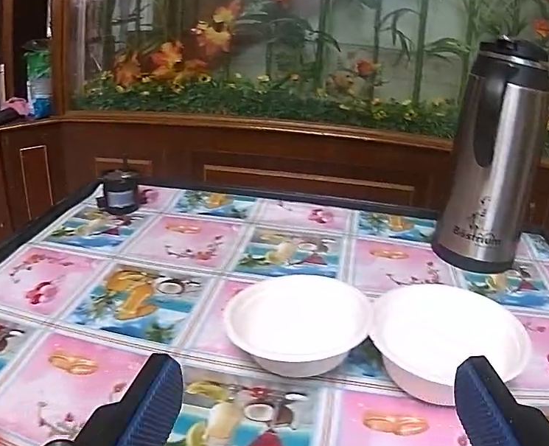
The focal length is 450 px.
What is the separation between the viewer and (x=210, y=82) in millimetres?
1437

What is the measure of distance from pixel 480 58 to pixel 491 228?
221 millimetres

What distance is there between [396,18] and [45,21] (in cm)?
131.0

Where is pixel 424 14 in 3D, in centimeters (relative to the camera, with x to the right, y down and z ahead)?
(45.3, -65.7, 125.5)

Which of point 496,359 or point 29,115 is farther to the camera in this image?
point 29,115

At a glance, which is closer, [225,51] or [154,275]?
[154,275]

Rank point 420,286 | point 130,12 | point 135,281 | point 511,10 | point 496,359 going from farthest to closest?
point 130,12, point 511,10, point 135,281, point 420,286, point 496,359

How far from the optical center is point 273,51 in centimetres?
137.5

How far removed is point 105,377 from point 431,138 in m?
1.23

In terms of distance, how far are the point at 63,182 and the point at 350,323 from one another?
1.47 m

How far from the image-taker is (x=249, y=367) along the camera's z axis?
39.2cm

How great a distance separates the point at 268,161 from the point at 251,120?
139 millimetres

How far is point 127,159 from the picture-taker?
1495 millimetres

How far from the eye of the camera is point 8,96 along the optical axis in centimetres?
147.5

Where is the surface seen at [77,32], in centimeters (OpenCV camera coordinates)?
(-72.0, -68.2, 142.0)

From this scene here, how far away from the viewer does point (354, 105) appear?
1.38 meters

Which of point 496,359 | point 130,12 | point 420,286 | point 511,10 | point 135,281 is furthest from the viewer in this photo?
point 130,12

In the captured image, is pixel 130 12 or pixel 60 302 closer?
pixel 60 302

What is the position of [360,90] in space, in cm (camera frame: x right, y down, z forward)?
(26.6, -42.1, 137.3)

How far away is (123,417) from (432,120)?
4.647 ft

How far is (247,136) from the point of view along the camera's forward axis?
139.6cm

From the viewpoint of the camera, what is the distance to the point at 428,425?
1.083 ft

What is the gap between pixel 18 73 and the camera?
4.778ft
